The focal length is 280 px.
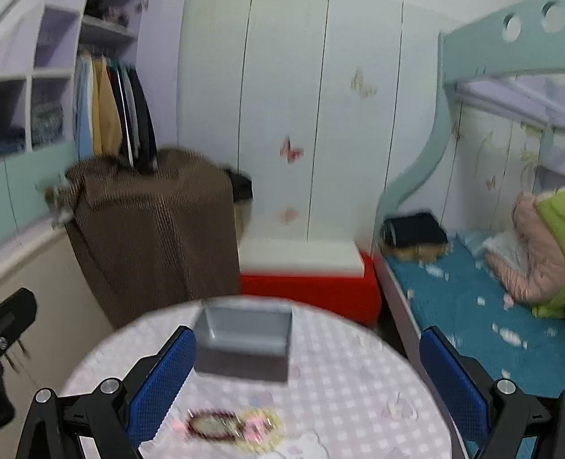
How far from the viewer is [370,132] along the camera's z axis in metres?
1.321

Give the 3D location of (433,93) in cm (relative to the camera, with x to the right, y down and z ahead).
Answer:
(78.1, -74.9, 119.5)

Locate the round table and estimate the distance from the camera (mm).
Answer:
[353, 408], 304 mm

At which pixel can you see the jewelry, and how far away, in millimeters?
(232, 426), 281 millimeters

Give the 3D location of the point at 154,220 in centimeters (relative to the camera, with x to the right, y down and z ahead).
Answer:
(-36.9, -3.1, 73.5)

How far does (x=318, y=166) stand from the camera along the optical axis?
4.640 feet

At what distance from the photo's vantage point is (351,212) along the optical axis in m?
1.491

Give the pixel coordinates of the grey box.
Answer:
[243, 345]

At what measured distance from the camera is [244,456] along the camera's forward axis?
0.792 ft

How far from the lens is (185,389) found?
331mm

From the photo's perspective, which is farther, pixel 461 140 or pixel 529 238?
pixel 461 140

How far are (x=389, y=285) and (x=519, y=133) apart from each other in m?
1.312

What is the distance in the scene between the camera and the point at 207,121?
1353 mm

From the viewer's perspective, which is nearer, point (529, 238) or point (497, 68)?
point (497, 68)

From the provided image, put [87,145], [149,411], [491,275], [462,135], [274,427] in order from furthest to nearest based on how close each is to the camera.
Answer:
[462,135] > [491,275] > [87,145] > [274,427] > [149,411]

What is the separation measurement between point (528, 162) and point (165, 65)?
223.6cm

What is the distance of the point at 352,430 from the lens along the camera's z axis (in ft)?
0.889

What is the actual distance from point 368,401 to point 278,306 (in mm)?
258

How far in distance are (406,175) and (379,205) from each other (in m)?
0.228

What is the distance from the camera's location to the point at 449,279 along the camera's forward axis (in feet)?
3.540
